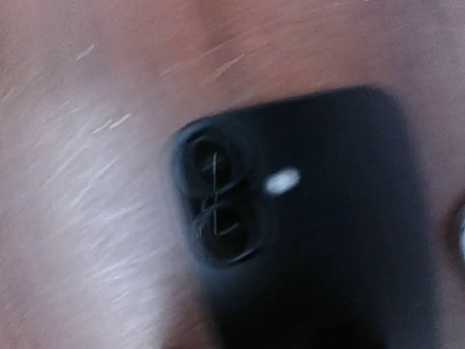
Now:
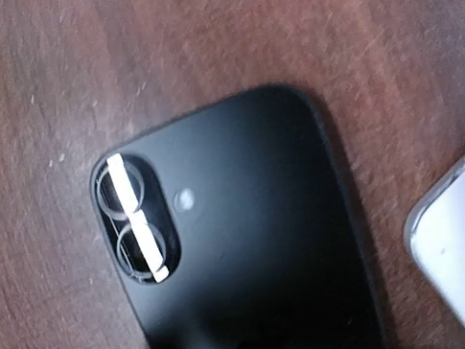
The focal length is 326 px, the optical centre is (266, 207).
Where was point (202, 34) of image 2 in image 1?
[298, 26]
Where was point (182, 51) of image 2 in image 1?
[274, 37]
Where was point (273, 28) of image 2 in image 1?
[364, 36]
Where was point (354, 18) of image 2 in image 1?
[428, 43]
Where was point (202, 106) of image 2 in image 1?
[298, 95]
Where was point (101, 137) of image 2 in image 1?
[173, 107]
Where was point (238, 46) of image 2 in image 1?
[332, 45]
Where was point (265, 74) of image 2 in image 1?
[355, 76]
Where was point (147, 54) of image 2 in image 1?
[237, 31]
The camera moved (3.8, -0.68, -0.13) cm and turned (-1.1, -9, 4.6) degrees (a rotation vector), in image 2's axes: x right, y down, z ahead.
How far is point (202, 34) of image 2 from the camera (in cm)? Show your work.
Same point in image 1: (298, 26)
Lens distortion: too large to triangulate
Depth ≈ 8.7 cm
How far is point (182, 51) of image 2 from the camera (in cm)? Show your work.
Same point in image 1: (274, 37)
Lens distortion: too large to triangulate
Depth ≈ 8.8 cm
